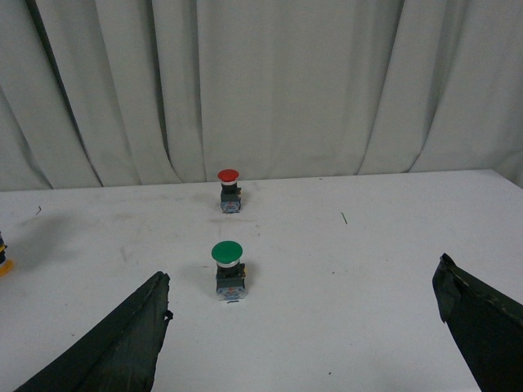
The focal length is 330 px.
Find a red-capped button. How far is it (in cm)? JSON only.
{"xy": [230, 175], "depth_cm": 58.0}
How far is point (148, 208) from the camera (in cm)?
62.8
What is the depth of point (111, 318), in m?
0.081
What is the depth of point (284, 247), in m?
0.519
